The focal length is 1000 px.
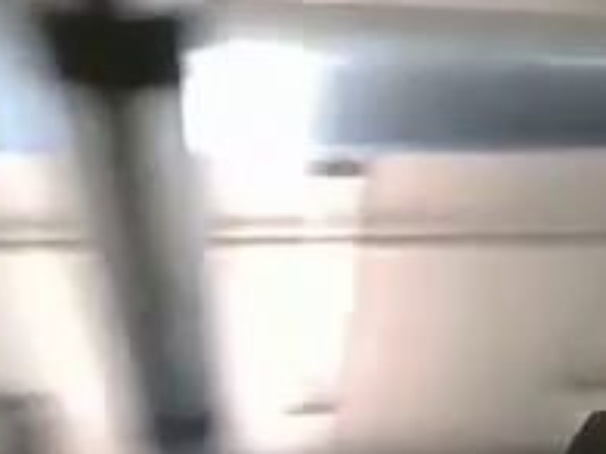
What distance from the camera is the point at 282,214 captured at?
9.210 feet

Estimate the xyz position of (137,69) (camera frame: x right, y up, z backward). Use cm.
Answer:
(-18.5, 18.4, -128.1)

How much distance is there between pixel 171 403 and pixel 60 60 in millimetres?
901

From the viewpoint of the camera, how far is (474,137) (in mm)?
1924

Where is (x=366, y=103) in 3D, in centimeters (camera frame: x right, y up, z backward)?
(12.1, 22.4, -186.9)

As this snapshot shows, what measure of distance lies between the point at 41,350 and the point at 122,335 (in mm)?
1564

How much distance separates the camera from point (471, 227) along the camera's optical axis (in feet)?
9.325

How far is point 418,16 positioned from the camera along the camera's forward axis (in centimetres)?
185.7

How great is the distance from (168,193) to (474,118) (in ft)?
2.152

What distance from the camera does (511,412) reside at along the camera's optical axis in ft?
11.911

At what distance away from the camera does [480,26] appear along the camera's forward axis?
73.02 inches

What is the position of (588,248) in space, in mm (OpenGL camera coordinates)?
(845, -61, -2899)

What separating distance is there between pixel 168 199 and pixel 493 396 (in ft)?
7.517

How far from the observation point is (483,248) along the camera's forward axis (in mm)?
2904

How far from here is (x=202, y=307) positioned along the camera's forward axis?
178.8 cm

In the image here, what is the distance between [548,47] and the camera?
1.826 meters
